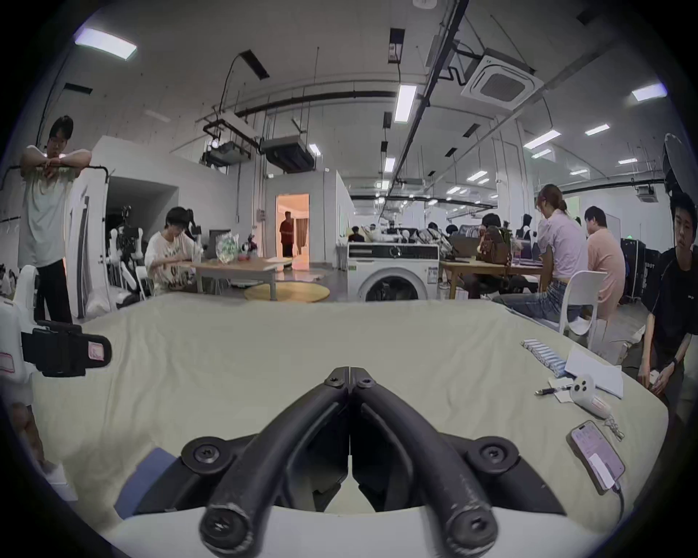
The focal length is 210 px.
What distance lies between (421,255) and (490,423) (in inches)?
43.63

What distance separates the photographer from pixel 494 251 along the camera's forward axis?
3.877 ft

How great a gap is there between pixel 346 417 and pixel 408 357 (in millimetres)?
450

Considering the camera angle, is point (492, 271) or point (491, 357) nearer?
point (491, 357)

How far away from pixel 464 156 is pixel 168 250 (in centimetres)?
868.0

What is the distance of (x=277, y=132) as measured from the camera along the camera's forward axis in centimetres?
537.1

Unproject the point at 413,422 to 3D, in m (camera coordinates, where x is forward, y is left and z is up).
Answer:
(0.061, -0.023, -0.052)

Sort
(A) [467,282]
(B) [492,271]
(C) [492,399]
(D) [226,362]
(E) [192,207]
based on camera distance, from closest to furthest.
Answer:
(C) [492,399], (D) [226,362], (B) [492,271], (A) [467,282], (E) [192,207]

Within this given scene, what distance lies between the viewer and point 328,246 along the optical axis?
20.699 ft

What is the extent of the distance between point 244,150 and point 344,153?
3.497m

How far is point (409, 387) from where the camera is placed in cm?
36.9

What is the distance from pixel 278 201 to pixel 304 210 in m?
0.928

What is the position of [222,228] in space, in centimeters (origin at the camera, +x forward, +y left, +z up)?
(504.3, 358.1, 144.3)

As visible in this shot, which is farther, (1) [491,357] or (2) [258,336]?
(2) [258,336]

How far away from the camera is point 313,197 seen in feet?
19.767

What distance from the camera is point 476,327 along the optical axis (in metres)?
0.634

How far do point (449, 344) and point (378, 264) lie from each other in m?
0.799

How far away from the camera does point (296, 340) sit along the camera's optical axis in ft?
1.935

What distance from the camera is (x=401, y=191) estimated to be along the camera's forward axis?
23.948 feet

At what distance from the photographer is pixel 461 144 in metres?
5.963

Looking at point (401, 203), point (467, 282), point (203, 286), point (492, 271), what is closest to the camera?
point (492, 271)

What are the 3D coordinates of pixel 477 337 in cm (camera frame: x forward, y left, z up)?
(55.9, -40.9, -18.4)

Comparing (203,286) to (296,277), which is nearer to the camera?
(203,286)
